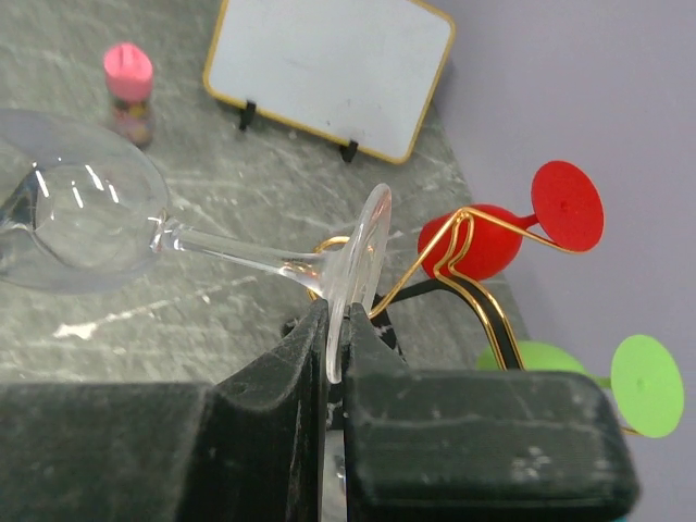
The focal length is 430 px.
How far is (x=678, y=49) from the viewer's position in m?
0.425

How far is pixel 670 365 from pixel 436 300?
12.65 inches

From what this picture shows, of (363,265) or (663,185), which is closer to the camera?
(363,265)

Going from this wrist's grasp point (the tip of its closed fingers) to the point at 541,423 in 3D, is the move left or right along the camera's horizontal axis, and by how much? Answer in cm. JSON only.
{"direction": "right", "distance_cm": 1.7}

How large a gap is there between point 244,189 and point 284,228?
0.072m

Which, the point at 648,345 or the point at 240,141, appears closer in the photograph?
the point at 648,345

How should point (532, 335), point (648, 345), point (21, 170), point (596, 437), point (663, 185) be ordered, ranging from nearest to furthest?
point (596, 437), point (21, 170), point (648, 345), point (663, 185), point (532, 335)

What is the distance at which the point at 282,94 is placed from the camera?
1.838 ft

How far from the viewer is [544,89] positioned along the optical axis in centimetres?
55.5

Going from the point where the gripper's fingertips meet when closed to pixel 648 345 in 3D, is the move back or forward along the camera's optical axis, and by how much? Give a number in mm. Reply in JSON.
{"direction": "forward", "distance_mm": 182}

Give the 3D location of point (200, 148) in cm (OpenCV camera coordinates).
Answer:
(-19.8, -13.9, 54.1)

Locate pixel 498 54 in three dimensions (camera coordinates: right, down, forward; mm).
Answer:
(201, -287, 599)

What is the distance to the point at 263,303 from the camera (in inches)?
20.54

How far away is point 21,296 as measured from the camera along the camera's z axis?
0.423 meters

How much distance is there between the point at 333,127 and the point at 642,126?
1.220ft

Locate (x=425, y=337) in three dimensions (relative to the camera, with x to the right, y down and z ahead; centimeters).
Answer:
(9.8, 11.2, 60.3)

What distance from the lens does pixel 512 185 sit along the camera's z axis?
63.5cm

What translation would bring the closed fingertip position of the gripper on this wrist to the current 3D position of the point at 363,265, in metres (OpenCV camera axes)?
(0.006, -0.014, 0.004)

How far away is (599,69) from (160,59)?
0.542 metres

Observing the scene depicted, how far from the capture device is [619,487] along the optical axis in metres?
0.030

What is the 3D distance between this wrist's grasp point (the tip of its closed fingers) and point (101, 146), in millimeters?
107

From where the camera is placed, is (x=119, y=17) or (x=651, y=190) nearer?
(x=651, y=190)

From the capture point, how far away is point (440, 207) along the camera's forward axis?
26.61 inches

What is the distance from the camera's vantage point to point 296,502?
0.220 ft

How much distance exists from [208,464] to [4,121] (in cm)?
17.1

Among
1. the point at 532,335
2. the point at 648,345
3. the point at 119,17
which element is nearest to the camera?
the point at 648,345

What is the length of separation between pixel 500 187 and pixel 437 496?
67.5cm
